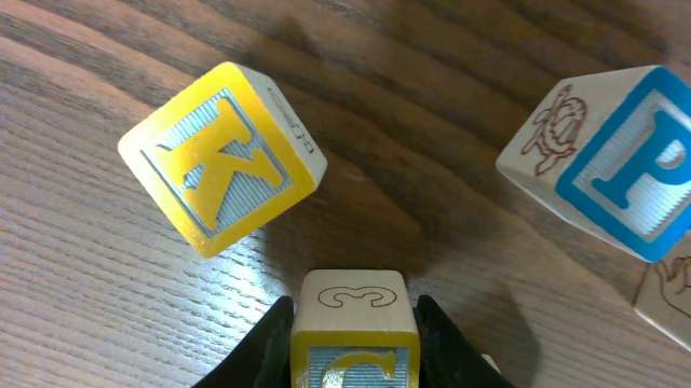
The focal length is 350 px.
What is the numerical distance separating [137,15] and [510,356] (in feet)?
0.489

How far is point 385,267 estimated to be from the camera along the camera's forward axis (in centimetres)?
10.7

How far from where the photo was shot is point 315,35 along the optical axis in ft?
0.302

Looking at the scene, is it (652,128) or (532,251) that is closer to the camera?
(652,128)

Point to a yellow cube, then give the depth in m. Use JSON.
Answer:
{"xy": [354, 347], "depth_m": 0.076}

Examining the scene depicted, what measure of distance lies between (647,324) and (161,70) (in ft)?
0.541

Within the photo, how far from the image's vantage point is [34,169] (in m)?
0.101

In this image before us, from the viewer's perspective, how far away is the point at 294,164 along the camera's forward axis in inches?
2.71

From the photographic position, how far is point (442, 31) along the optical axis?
0.091 m

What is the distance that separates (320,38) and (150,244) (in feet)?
0.258

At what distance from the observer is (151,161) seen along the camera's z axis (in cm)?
6.9

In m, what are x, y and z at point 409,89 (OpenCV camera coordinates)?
(0.017, -0.028, 0.095)

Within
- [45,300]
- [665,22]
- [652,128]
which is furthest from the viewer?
[45,300]

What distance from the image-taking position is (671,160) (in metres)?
0.068

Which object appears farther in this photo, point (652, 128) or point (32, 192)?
point (32, 192)

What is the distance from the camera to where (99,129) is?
98 mm

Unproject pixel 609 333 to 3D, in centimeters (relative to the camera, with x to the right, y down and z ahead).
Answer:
(8.4, 4.5, 11.1)

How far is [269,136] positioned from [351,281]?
50mm
